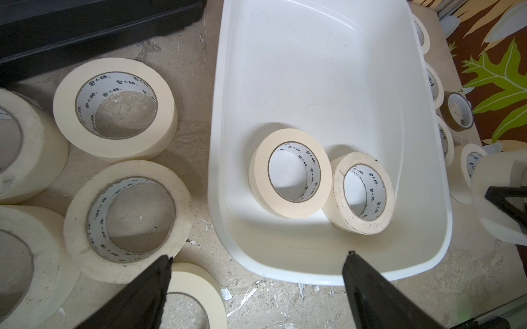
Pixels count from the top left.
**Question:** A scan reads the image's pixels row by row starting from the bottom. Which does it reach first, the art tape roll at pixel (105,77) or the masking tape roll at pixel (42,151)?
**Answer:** the masking tape roll

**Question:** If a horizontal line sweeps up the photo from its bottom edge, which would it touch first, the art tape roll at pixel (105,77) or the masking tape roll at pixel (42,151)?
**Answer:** the masking tape roll

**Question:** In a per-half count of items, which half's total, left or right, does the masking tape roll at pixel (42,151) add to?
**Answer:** left

